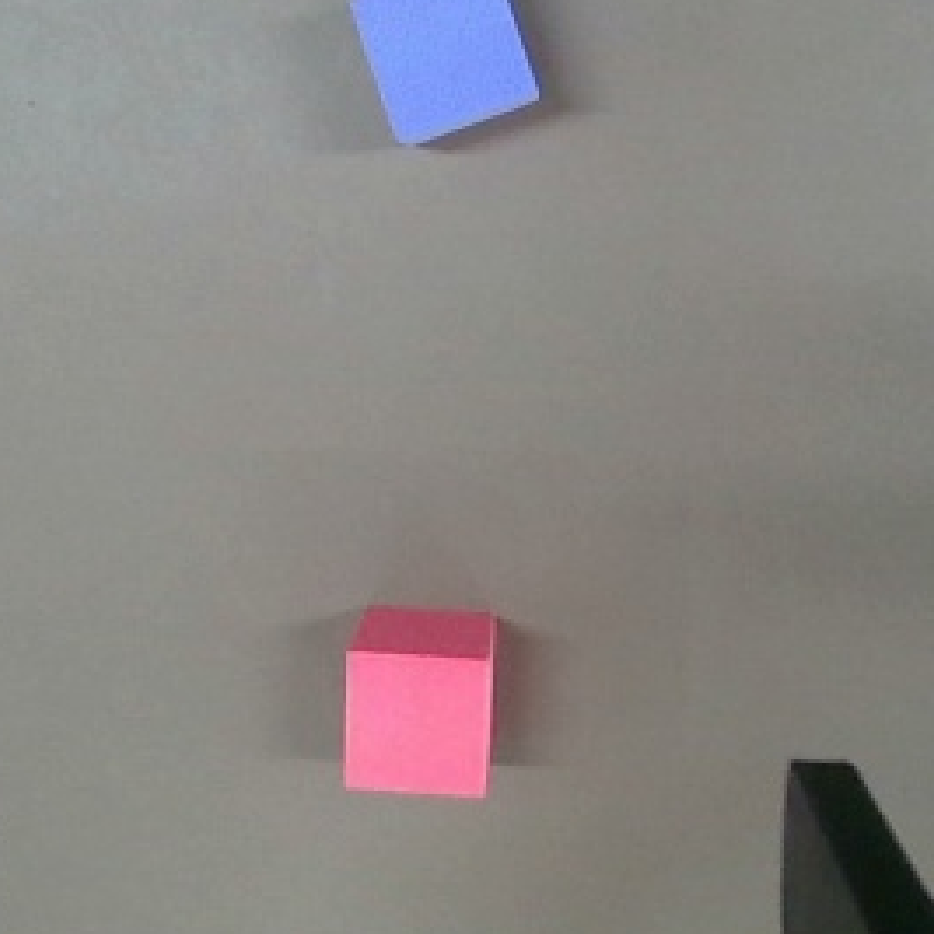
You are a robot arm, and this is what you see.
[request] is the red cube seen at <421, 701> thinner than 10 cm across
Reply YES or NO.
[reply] YES
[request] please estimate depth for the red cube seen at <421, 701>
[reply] 57.5 cm
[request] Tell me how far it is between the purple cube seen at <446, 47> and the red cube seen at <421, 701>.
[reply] 27.3 cm
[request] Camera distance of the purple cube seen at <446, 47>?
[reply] 54.0 cm
